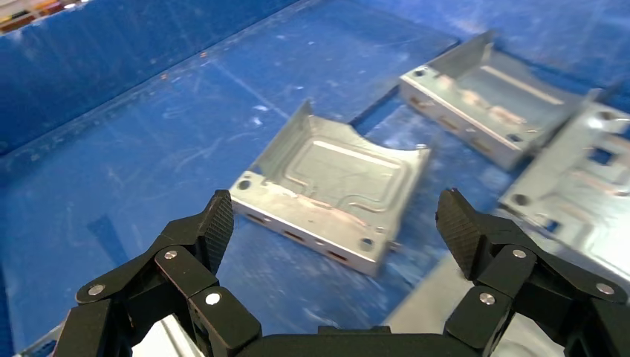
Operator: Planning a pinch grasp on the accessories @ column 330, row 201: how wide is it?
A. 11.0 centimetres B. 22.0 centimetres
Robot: A
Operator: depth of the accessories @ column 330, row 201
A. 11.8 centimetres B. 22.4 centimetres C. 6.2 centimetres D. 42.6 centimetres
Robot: B
